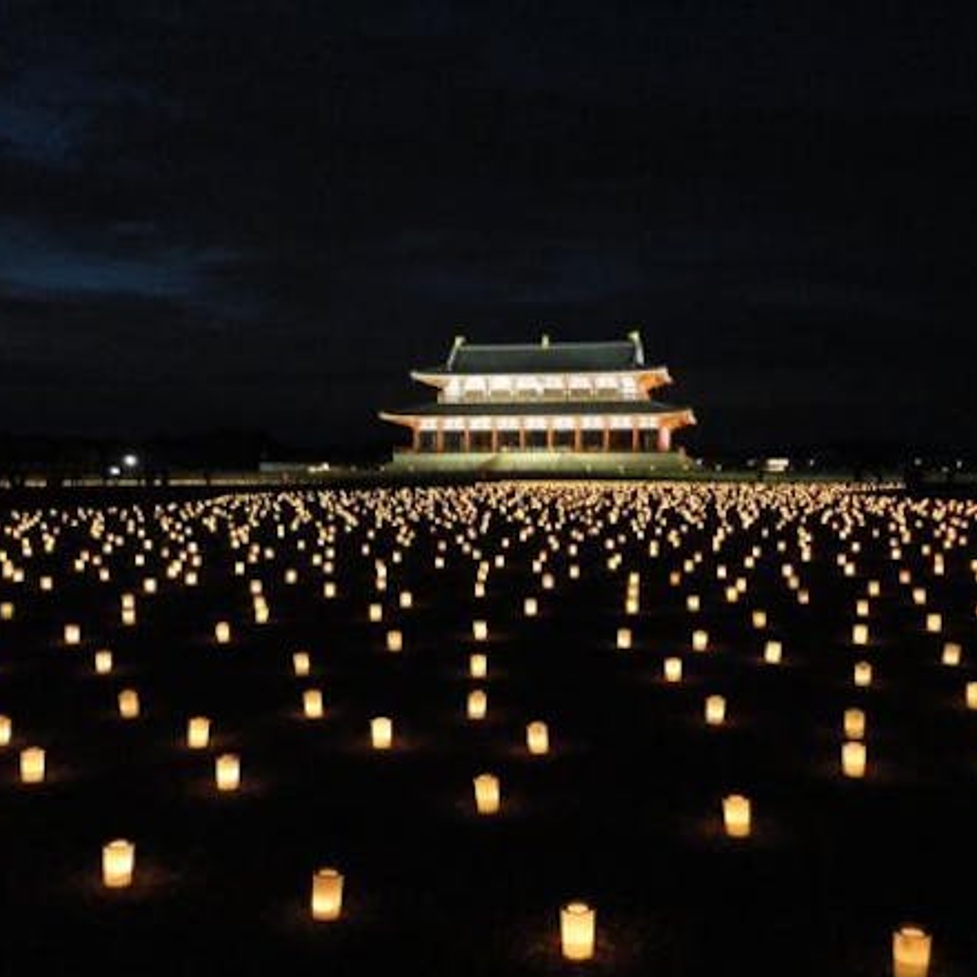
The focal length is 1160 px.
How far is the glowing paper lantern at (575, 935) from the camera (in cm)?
418.0
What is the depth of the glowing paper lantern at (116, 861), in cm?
485.5
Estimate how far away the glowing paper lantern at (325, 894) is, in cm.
454.3
